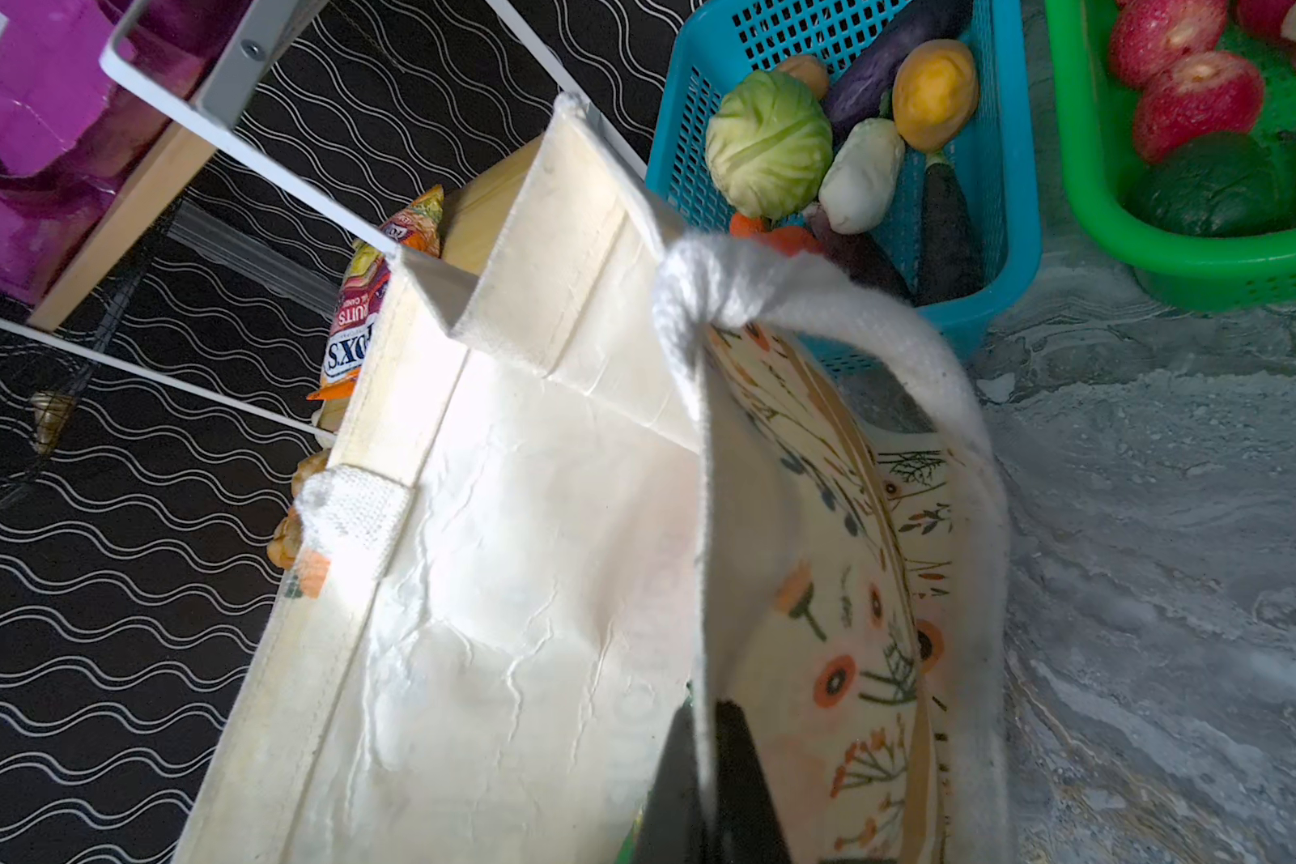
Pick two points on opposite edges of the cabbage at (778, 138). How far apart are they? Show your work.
Real span ≈ 9.0 cm
Opposite edges: (716, 184), (820, 108)
Span in the image = √((820 − 716)² + (184 − 108)²) = 129 px
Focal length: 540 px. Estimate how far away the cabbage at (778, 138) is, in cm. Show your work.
Depth = focal length × real span ÷ span in the image = 540 × 9.0 ÷ 129 = 37.7 cm
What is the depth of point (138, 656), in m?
0.595
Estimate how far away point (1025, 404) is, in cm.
32.7
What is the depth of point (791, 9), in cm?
46.3
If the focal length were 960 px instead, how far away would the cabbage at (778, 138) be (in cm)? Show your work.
Depth = focal length × real span ÷ span in the image = 960 × 9.0 ÷ 129 = 67.0 cm
